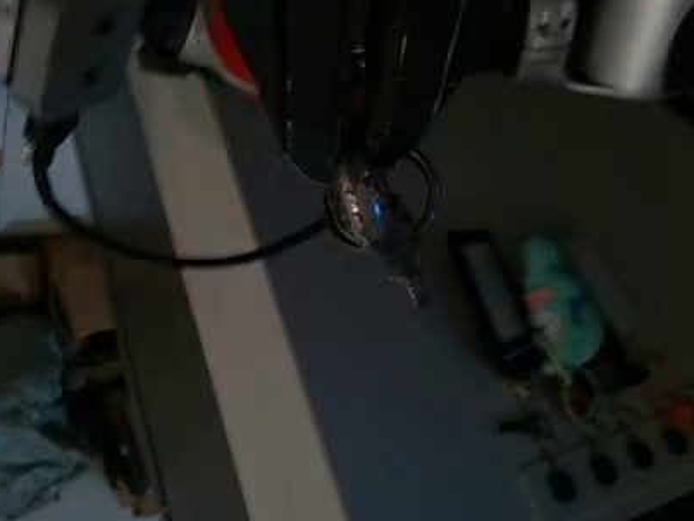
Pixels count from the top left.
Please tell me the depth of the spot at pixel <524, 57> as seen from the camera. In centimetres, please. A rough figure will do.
approx. 33 centimetres

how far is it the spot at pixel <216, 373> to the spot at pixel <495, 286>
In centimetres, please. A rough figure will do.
approx. 23 centimetres

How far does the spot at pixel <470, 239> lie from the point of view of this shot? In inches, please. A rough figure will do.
approx. 22 inches

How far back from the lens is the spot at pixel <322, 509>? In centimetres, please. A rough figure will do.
approx. 44 centimetres

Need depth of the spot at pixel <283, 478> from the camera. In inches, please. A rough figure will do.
approx. 19 inches

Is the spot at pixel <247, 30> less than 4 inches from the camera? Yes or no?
yes

